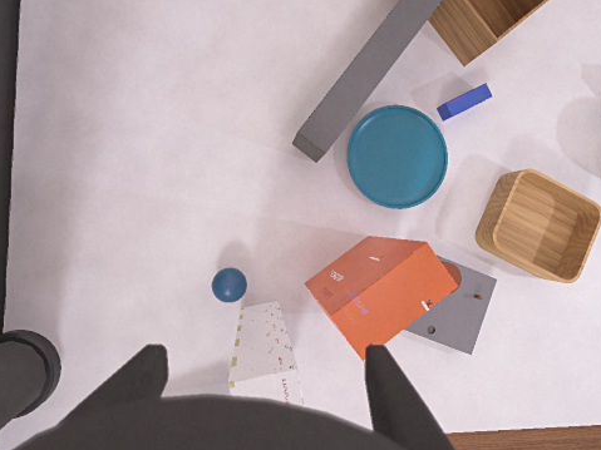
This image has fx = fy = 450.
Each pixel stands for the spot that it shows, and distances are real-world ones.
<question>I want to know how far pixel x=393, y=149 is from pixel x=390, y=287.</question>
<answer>24.7 centimetres</answer>
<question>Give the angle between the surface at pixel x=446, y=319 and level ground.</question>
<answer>0°</answer>
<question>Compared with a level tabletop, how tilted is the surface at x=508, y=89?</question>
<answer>0°</answer>
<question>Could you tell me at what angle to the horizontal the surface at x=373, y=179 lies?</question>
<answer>1°</answer>
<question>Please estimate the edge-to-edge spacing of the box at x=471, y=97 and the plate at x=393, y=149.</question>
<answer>1.4 centimetres</answer>
